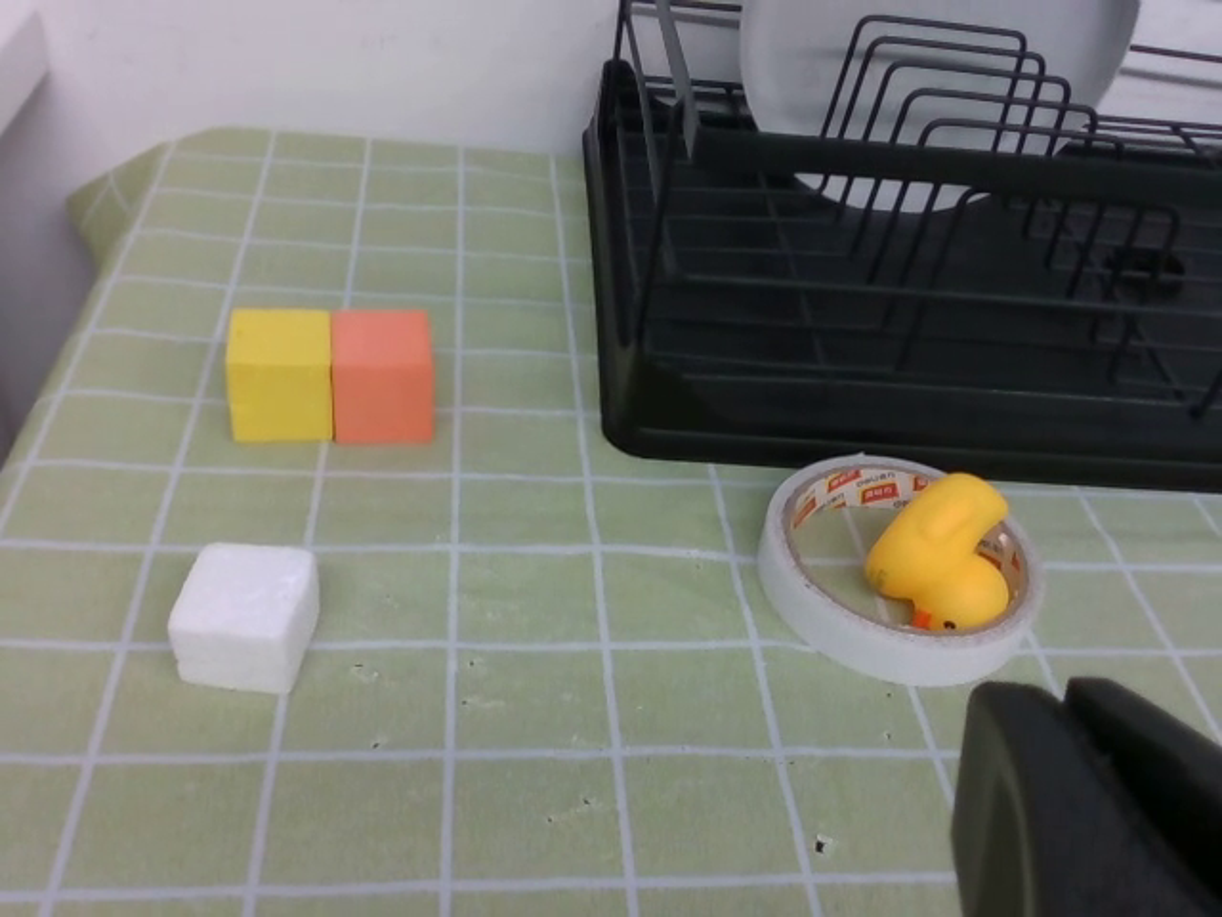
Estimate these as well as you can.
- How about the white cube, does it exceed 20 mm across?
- yes
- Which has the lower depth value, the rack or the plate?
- the rack
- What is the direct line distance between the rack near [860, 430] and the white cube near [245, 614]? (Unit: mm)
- 249 mm
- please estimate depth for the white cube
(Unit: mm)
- 341 mm
